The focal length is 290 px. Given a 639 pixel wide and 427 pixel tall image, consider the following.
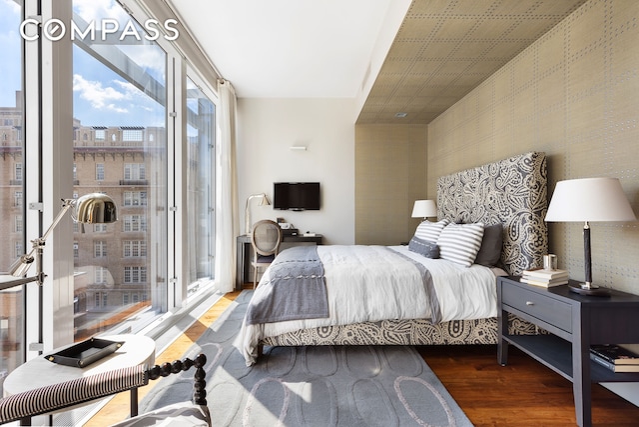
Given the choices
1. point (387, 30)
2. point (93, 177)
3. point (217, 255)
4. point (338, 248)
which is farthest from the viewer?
point (217, 255)

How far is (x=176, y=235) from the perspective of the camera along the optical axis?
3.04 m

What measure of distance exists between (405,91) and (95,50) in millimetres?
2828

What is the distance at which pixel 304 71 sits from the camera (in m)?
3.85

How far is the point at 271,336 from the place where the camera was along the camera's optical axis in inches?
82.4

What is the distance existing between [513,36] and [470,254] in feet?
5.55

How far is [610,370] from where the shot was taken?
1.50 metres

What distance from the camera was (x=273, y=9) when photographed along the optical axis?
2.65m

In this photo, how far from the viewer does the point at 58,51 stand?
158 centimetres

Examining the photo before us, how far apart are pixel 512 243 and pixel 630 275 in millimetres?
743

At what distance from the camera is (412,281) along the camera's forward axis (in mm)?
2119

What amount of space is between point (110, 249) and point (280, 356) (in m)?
1.51

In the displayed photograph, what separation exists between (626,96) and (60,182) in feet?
10.3

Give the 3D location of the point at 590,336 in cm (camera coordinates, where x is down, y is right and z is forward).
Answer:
(60, 133, 144)

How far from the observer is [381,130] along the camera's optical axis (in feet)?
15.0

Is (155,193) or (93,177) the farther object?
(155,193)

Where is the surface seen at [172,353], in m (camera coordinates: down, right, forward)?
(1.09, -1.15, 2.29)

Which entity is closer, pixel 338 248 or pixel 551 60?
pixel 551 60

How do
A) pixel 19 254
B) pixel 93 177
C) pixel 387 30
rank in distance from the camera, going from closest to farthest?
pixel 19 254, pixel 93 177, pixel 387 30

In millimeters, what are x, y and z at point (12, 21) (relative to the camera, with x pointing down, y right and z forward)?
(-940, -1506, 1439)

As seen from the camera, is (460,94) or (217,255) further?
(217,255)

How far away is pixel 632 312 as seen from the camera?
1.45 metres

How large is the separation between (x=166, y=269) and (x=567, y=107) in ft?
12.0
